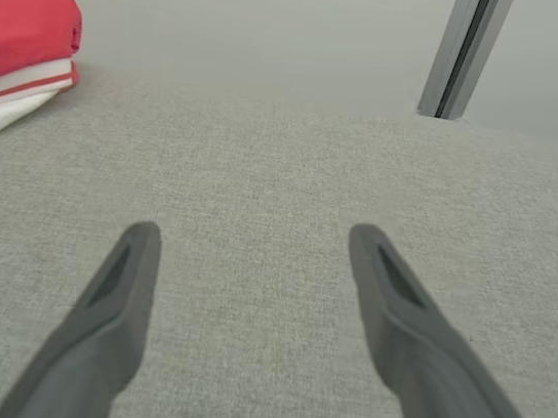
Prompt: Of the two, the spot at (497, 409) and the spot at (290, 129), which is closest to the camera?
(A) the spot at (497, 409)
(B) the spot at (290, 129)
Response: (A)

Prompt: Compute the depth of the spot at (528, 108) in camera coordinates.
(A) 1.196 metres
(B) 0.720 metres
(C) 1.986 metres
Response: (B)

Prompt: Let me know the depth of the spot at (195, 94).
(A) 4.066 metres
(B) 1.862 metres
(C) 0.390 metres
(D) 0.852 metres
Response: (C)

Prompt: what is distance between the spot at (497, 409) and the spot at (207, 332)
(A) 0.952 metres
(B) 0.508 metres
(C) 0.145 metres
(D) 0.271 metres
Response: (C)

Prompt: Estimate how far from the lens the spot at (207, 332) is.
(A) 0.198 metres
(B) 0.552 metres
(C) 0.330 metres
Response: (A)

Prompt: What's the camera depth reading for the spot at (528, 386)?
(A) 0.199 metres
(B) 0.285 metres
Response: (A)

Prompt: the camera and the spot at (487, 224) more than 0.13 metres apart?
(A) No
(B) Yes
Response: (B)

